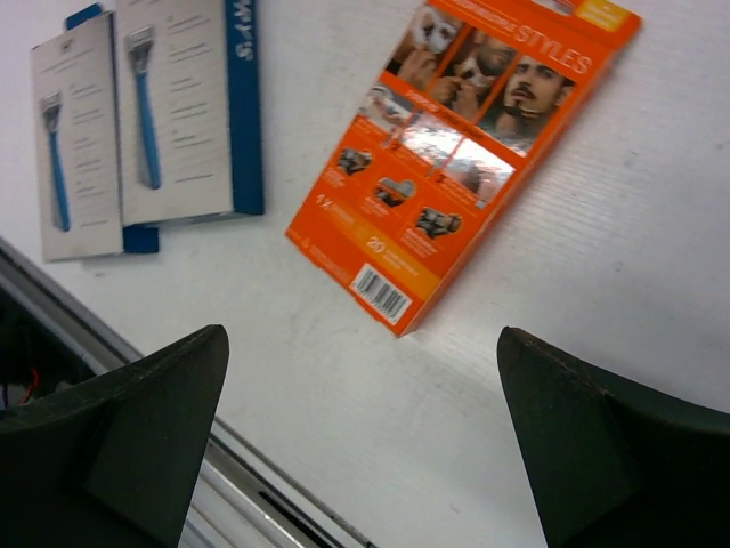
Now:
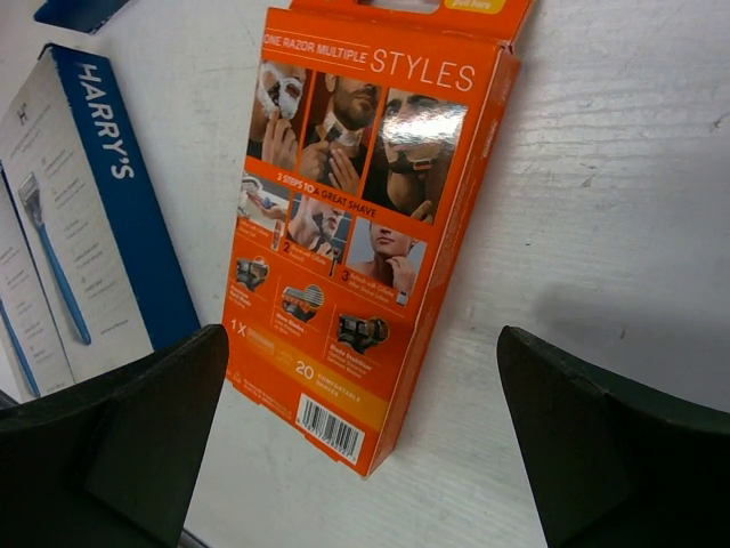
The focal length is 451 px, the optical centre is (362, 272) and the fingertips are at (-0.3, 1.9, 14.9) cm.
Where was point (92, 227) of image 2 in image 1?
[205, 88]
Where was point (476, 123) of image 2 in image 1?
[575, 98]
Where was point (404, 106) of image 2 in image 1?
[530, 70]
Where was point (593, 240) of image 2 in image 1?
[618, 203]
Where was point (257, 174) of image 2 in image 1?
[389, 86]
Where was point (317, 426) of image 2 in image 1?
[370, 291]
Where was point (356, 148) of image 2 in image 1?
[484, 89]
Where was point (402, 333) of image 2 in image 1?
[470, 230]
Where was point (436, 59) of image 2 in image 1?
[565, 46]
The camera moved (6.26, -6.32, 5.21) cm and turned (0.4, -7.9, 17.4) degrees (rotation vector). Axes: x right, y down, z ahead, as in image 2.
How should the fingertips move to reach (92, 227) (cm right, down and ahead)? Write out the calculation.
Same point in image 1: (205, 88)
Lens distortion: small
Without the rotation = (205, 88) rotated by (-0.4, 7.9, -17.4) degrees = (227, 143)
Shift in x = 227 - 92 = 135 px
Pixels from centre = 227 - 362 = -135 px
Depth = (focal length · move right - pixels from centre · move ahead) / shift = (451 · 6.26 - (-135) · 5.21) / 135 = (2823.26 - (-703.35)) / 135 = 3526.61 / 135 = 26.1 cm
Right of the camera ≈ -15.8 cm
Down from the camera ≈ -2.6 cm
Offset = (right, down, depth) - fingertips = (-15.8, -2.6, 26.1) - (-0.3, 1.9, 14.9) = (-15.5, -4.5, 11.2) cm
Is that point where the fingertips would close? no
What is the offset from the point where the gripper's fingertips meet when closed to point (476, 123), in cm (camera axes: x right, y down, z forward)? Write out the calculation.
Same point in image 1: (575, 98)
Lens distortion: small
Without the rotation = (575, 98) rotated by (-0.4, 7.9, -17.4) degrees = (587, 20)
Shift in x = 587 - 476 = 111 px
Pixels from centre = 587 - 362 = 225 px
Depth = (focal length · move right - pixels from centre · move ahead) / shift = (451 · 6.26 - 225 · 5.21) / 111 = (2823.26 - 1172.25) / 111 = 1651.01 / 111 = 14.9 cm
Right of the camera = (x - centre x) · depth / focal length = (476 - 362) · 14.9 / 451 = 3.8 cm
Down from the camera = (y - centre y) · depth / focal length = (123 - 272) · 14.9 / 451 = -4.9 cm
Offset = (right, down, depth) - fingertips = (3.8, -4.9, 14.9) - (-0.3, 1.9, 14.9) = (4.1, -6.8, 0.0) cm
Is that point where the fingertips would close? no
